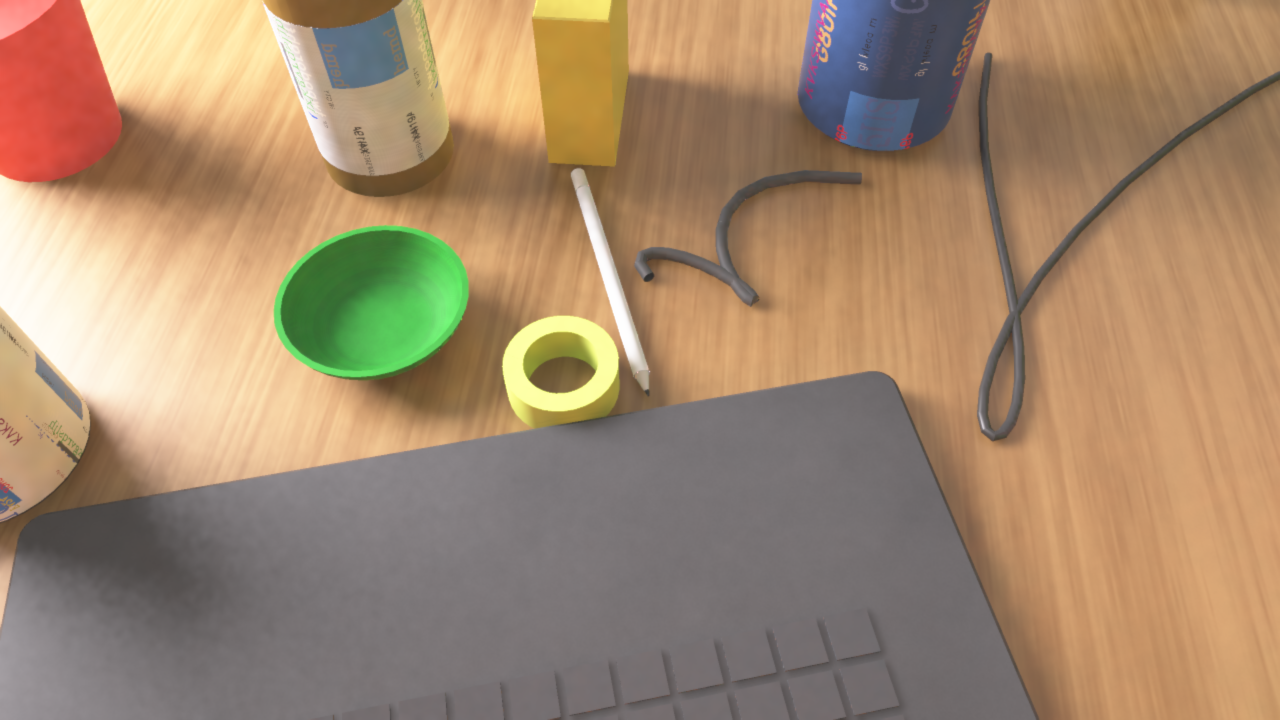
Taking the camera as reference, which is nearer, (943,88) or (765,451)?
(765,451)

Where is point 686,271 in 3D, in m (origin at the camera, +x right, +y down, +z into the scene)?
(0.022, -0.042, 0.448)

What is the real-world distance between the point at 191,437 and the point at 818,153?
331 mm

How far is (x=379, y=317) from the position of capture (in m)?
0.428

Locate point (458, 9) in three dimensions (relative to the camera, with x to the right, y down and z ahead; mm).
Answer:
(-109, -211, 566)

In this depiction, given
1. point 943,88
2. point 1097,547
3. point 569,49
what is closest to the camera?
point 1097,547

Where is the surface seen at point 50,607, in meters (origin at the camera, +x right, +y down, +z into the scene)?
(-0.215, 0.090, 0.343)

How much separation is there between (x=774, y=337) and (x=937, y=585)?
132 mm

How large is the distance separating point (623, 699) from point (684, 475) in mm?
89

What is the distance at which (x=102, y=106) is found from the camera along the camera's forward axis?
0.482 metres

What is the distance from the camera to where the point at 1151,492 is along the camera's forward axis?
1.247 feet

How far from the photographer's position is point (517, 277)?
446 mm

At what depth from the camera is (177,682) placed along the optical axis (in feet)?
1.075

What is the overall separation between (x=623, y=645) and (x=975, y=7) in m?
0.319

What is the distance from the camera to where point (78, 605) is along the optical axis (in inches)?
13.53

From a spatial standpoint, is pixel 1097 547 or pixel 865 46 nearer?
pixel 1097 547

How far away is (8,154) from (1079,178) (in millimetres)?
538

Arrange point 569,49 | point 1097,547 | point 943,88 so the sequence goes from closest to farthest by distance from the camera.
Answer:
point 1097,547
point 569,49
point 943,88

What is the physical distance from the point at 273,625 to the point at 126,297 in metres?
0.195

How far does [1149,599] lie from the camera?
0.355 m

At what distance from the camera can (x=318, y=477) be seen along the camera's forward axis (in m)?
0.373

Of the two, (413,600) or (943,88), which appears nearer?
(413,600)

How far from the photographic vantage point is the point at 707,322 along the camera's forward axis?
0.431 meters
